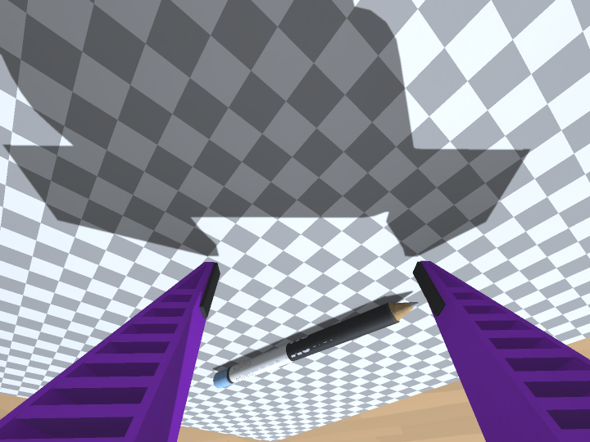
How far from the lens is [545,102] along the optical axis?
0.205 feet

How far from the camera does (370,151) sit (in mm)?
70

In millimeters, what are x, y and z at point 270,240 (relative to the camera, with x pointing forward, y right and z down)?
(90, -9, 7)

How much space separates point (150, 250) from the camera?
0.093 m

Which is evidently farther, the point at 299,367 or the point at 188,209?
the point at 299,367

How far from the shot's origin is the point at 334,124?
0.065m

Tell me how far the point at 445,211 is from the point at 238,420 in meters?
0.256

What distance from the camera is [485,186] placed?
77 mm

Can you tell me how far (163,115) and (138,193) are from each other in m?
0.028

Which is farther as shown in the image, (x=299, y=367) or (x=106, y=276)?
(x=299, y=367)

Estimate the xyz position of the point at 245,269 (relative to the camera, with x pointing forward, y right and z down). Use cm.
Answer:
(10.0, -2.0, 2.0)

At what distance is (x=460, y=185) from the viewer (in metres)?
0.077

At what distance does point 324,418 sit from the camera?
8.80 inches

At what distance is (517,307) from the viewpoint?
118 mm

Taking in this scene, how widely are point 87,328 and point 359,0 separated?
0.573 feet

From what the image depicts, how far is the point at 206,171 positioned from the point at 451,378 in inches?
8.21

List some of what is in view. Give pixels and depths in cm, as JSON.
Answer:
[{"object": "pen", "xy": [315, 342], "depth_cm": 12.3}]

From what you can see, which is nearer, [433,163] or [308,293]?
[433,163]
